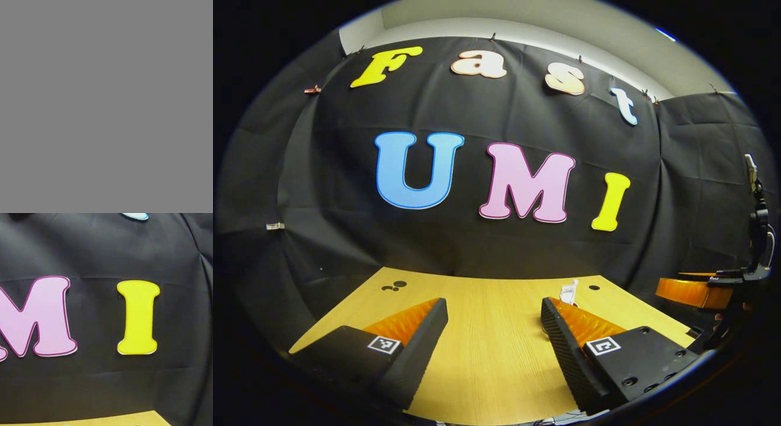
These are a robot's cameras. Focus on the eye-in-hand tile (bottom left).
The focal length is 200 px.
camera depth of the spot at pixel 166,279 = 79.0 cm
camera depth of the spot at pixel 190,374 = 81.3 cm
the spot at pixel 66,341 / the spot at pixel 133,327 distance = 25.6 cm
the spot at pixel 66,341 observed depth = 66.9 cm
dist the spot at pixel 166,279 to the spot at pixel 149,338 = 28.2 cm
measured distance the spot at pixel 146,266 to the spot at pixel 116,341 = 35.7 cm
